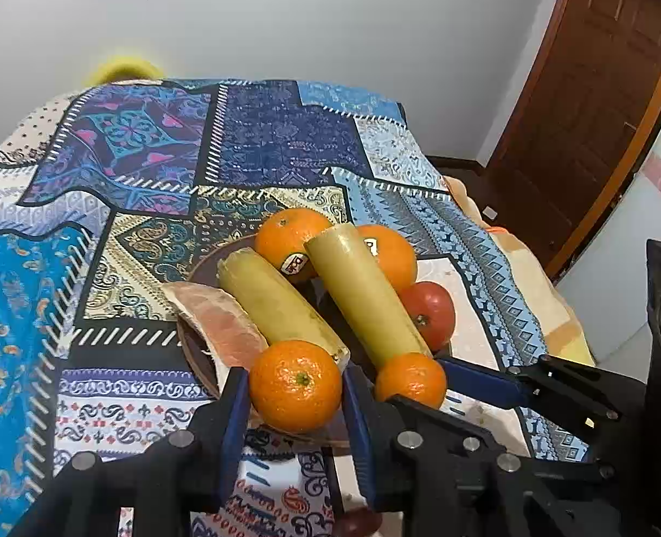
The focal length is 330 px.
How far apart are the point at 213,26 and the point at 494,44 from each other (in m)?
1.491

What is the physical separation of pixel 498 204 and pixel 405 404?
7.108 ft

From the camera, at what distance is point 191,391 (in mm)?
175

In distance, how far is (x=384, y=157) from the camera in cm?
45.7

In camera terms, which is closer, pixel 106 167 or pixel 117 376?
pixel 117 376

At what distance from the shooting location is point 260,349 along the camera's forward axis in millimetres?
175

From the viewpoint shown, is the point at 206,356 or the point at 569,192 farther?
the point at 569,192

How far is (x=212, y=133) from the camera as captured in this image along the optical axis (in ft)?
1.268

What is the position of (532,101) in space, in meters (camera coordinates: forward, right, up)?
(1.593, 1.266, 1.044)

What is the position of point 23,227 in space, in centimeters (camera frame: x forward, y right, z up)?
(20.0, -26.8, 4.4)

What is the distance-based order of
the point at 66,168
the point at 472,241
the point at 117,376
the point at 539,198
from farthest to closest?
the point at 539,198, the point at 472,241, the point at 66,168, the point at 117,376

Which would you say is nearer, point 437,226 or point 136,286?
point 136,286

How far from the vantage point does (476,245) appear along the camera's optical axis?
14.22 inches

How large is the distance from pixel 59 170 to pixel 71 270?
0.476ft

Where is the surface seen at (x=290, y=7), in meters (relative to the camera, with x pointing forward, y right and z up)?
(0.948, -0.115, 0.971)

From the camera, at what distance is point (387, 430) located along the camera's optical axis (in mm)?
82

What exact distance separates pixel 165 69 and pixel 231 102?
78.4 cm

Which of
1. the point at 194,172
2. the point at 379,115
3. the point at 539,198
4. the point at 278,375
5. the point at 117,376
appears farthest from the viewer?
the point at 539,198

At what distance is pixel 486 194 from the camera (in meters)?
1.976

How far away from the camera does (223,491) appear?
6.2 cm

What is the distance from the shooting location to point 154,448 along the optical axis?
2.60 inches

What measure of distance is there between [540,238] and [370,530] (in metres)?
2.041
